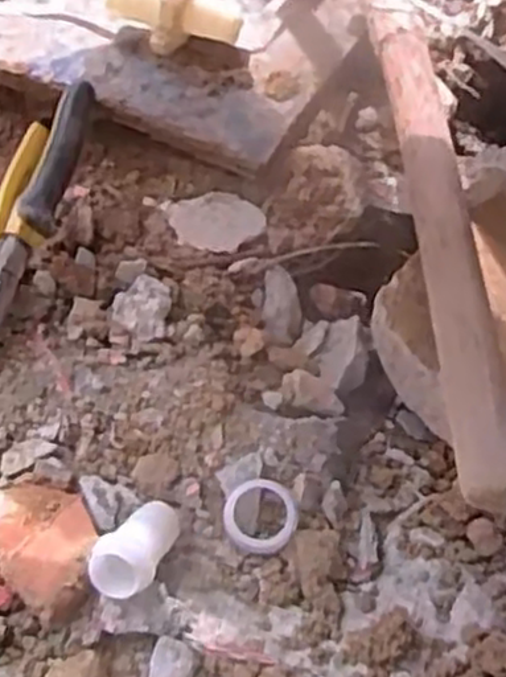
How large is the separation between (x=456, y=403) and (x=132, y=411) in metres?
0.180

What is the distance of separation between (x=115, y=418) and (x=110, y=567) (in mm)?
103

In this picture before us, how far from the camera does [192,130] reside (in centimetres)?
59.5

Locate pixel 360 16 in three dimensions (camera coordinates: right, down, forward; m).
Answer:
(0.075, -0.223, 0.656)

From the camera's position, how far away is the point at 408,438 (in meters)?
0.540

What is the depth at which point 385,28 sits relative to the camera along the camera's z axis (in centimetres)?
59.5

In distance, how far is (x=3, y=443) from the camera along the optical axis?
485 mm

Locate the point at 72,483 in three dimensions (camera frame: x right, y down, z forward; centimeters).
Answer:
(-9.2, 7.4, 47.8)

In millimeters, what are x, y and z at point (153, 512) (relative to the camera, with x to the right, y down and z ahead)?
(-48, 85, 459)

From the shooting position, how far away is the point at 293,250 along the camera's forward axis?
58.6cm

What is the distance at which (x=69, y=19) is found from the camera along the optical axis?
644 millimetres

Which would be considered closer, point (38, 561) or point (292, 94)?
point (38, 561)

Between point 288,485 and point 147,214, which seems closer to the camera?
point 288,485

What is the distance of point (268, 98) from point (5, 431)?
0.892ft

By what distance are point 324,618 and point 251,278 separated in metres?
0.220

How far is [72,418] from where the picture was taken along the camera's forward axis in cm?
50.1

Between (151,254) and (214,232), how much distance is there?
41 mm

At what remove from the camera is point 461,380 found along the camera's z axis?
431mm

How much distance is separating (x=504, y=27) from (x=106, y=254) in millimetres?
316

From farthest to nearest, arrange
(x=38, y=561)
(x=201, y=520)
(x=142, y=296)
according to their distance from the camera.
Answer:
1. (x=142, y=296)
2. (x=201, y=520)
3. (x=38, y=561)

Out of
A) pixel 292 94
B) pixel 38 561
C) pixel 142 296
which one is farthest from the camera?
pixel 292 94

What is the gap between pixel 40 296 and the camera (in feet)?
1.784
